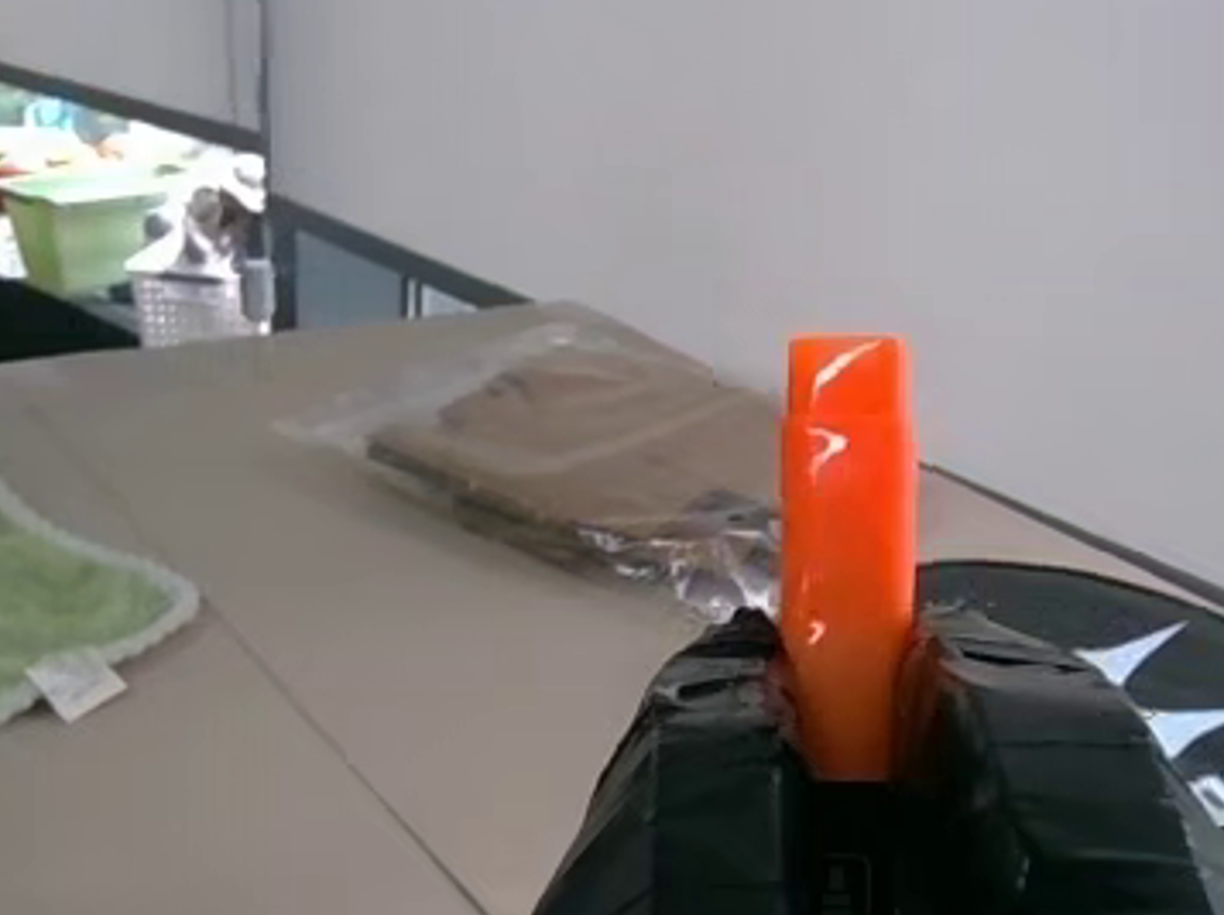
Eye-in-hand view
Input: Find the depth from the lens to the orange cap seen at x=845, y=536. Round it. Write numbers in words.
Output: Nine centimetres
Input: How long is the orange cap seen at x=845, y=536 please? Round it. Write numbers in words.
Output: Three centimetres
